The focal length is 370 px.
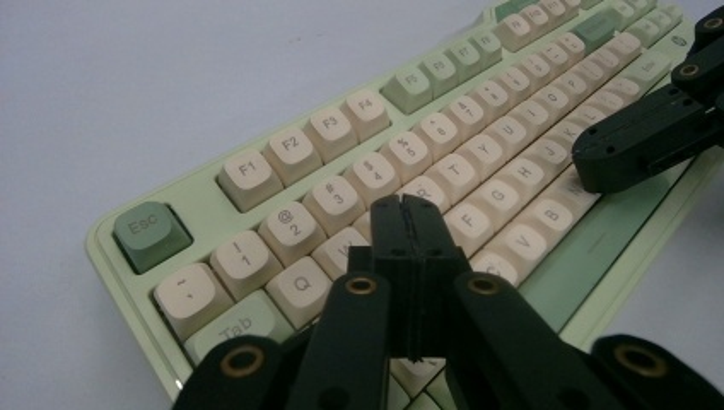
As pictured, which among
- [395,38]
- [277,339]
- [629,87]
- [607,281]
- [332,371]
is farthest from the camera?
[395,38]

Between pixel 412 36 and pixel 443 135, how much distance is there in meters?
0.135

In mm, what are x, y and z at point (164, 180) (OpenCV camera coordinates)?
(-93, -12, 174)

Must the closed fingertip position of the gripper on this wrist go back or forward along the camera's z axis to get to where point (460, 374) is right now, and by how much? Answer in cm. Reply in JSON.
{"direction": "back", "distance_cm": 4.4}

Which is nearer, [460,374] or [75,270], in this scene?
[460,374]

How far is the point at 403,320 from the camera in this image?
77mm

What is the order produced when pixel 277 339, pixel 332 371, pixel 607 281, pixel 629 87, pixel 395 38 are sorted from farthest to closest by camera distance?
1. pixel 395 38
2. pixel 629 87
3. pixel 607 281
4. pixel 277 339
5. pixel 332 371

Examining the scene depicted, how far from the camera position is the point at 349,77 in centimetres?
22.7

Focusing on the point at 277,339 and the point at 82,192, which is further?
the point at 82,192

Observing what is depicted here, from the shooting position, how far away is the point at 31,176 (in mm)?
170

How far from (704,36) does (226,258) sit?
0.194m

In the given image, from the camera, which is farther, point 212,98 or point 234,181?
point 212,98

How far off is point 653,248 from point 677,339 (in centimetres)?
3.8

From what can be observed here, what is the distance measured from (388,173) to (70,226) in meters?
0.137

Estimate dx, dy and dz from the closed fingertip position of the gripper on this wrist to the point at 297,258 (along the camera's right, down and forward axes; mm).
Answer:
(-31, 11, 12)

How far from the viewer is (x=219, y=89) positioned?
213 millimetres

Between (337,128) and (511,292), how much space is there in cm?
10.0

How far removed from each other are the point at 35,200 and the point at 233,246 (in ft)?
0.373

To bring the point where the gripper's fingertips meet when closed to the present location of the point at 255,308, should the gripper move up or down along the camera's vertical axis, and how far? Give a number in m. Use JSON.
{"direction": "down", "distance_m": 0.023}

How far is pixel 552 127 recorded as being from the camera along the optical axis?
0.587ft

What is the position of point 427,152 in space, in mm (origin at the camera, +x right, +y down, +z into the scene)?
(27, -21, 151)

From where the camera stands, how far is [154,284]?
0.382 ft

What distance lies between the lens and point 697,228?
0.593 feet

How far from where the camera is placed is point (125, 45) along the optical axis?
0.230 meters

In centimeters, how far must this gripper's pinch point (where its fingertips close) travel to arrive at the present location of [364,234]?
1.9

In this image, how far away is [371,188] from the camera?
0.138 metres

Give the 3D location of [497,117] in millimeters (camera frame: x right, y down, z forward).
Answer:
(63, -41, 173)
